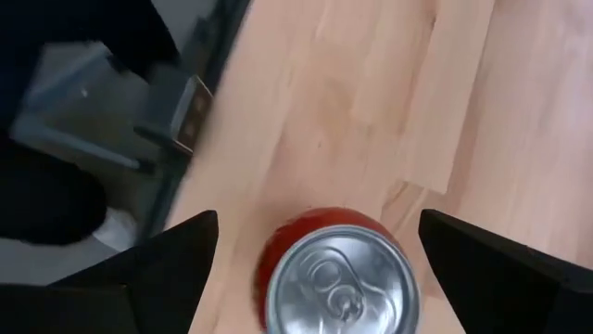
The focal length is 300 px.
(1) Point (167, 263) is it farther from camera than point (351, 145)? Answer in JSON.
Solution: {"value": false}
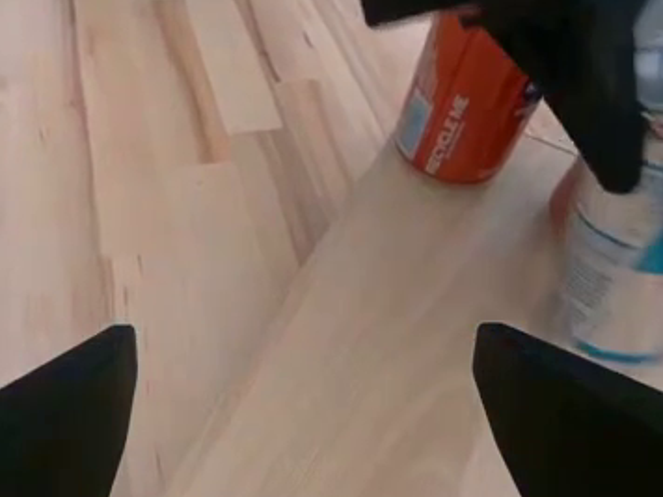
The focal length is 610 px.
(2) Point (228, 144) is it farther from camera than point (475, 56)? Answer in JSON.
Solution: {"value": true}
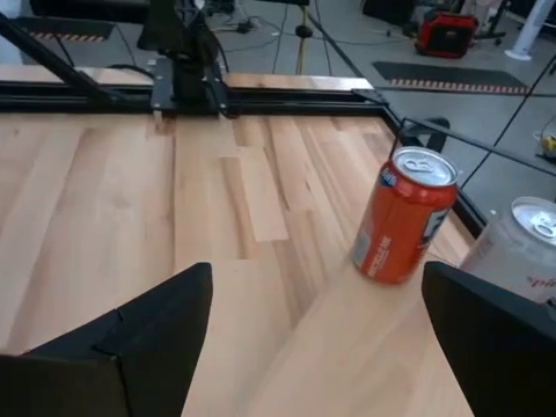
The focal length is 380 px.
(3) Point (228, 102) is it farther from camera than point (505, 231)? Answer in JSON.
Solution: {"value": true}
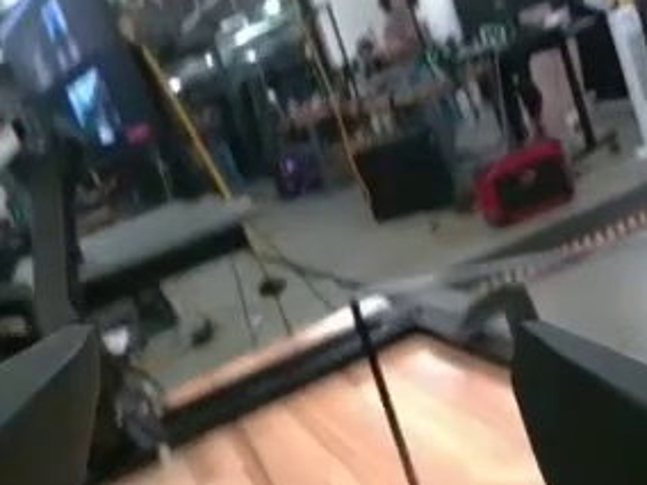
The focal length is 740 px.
(4) Point (213, 30) is it farther from camera than point (392, 472)? Answer in JSON.
Solution: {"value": true}
